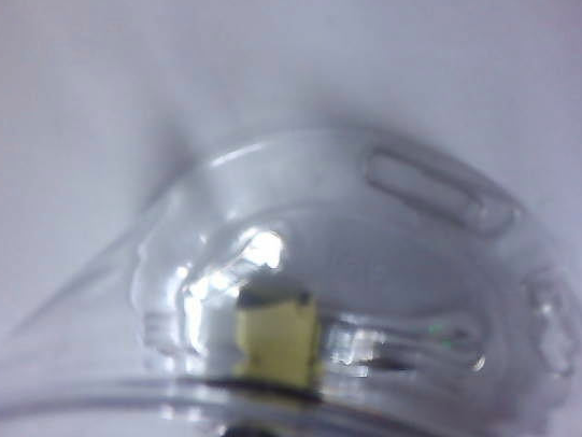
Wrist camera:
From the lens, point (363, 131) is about 8.1 centimeters away.
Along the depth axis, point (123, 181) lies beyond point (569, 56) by 2.6 centimeters.
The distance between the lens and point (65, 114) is 9.2 centimeters.
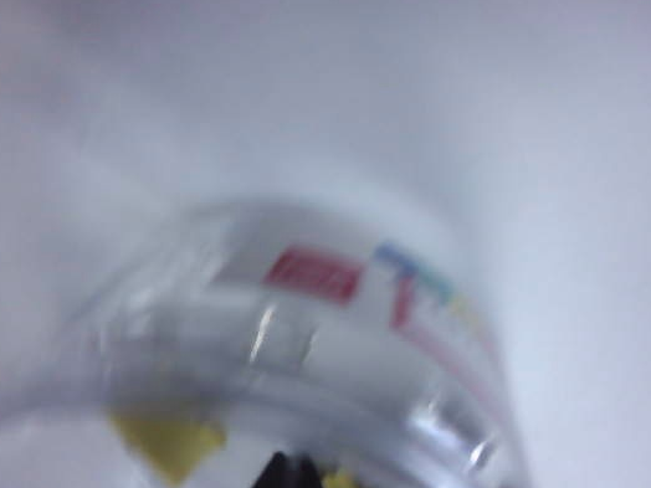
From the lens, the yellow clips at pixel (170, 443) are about 13.4 centimeters away.
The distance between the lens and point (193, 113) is 11.6 centimeters.
